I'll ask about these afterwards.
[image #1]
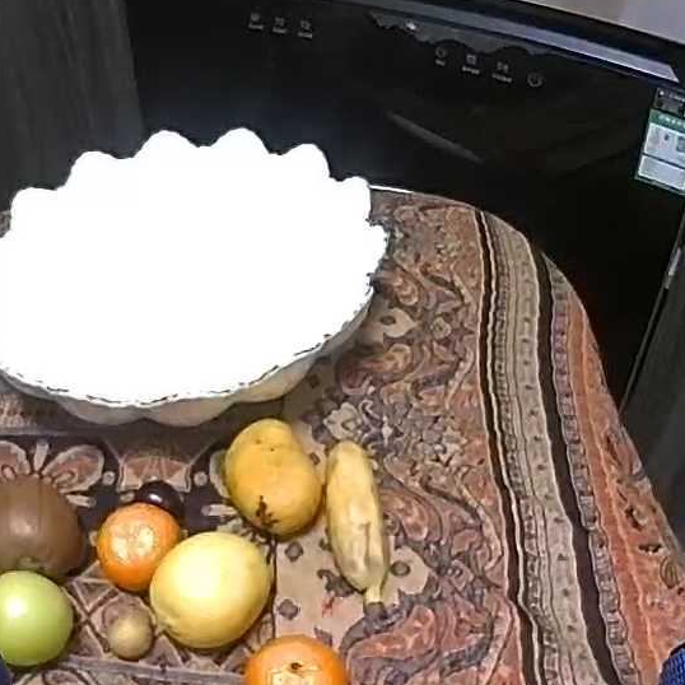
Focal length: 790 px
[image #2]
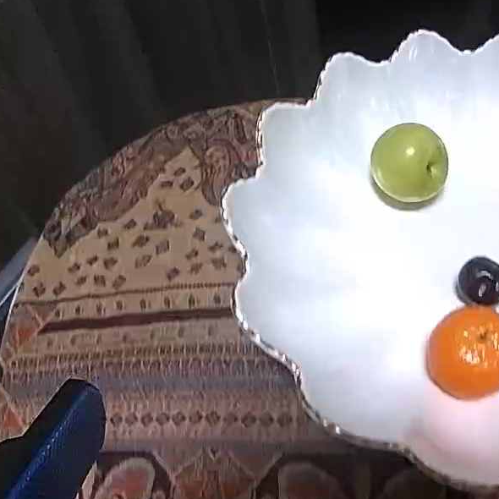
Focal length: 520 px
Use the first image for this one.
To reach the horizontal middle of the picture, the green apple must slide right.
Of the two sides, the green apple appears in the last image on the right.
